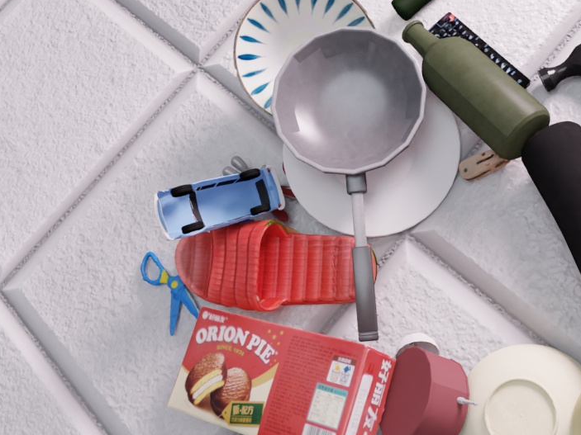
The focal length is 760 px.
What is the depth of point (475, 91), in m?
0.82
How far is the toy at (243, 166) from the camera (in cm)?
93.0
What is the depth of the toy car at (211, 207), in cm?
86.1
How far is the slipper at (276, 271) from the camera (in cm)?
86.4
